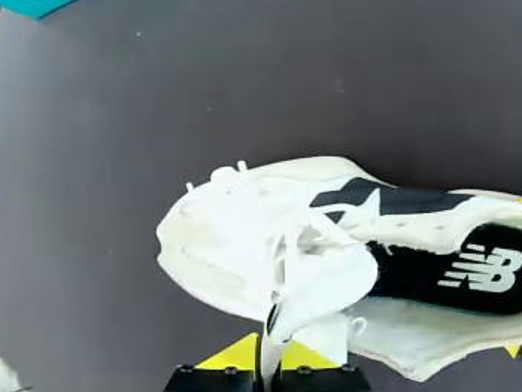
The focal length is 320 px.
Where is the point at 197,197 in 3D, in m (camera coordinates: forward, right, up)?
(0.192, -0.039, -0.001)

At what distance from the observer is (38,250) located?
0.342 metres

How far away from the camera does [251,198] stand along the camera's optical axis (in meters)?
0.180

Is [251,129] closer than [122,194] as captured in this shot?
Yes

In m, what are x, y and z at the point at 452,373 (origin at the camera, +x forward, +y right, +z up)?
(0.194, 0.158, -0.144)

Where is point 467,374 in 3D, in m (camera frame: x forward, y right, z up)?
(0.189, 0.172, -0.146)

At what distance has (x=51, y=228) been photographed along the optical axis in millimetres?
329

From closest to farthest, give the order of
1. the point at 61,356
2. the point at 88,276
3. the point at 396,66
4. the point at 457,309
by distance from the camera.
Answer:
the point at 457,309, the point at 396,66, the point at 88,276, the point at 61,356

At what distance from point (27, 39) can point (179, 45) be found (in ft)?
1.103

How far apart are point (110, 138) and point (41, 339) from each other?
0.336 m

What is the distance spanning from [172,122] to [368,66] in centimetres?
17.0

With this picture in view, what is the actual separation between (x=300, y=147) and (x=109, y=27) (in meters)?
0.263

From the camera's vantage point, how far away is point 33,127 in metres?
0.341

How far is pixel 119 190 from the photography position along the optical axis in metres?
0.287

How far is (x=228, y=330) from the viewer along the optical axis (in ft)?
0.834

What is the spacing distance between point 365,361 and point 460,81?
0.231m

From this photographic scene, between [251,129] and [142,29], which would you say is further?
[142,29]

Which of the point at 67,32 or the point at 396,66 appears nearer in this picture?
the point at 396,66

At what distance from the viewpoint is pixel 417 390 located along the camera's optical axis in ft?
0.666

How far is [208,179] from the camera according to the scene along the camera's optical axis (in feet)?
0.838

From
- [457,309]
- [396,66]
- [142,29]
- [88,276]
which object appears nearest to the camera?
[457,309]

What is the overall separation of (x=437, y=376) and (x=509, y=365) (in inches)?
2.76

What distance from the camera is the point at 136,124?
0.916ft
